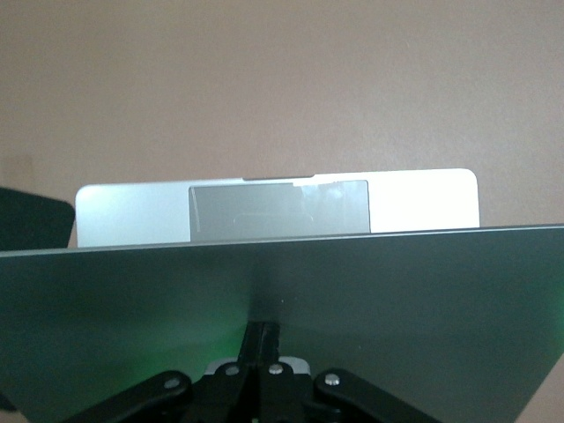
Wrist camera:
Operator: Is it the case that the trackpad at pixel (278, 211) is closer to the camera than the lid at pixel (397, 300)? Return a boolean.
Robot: false
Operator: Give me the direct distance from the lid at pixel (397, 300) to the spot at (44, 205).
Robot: The direct distance between the lid at pixel (397, 300) and the spot at (44, 205) works out to 264 millimetres.
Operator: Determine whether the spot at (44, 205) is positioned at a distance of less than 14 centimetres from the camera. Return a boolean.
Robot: false
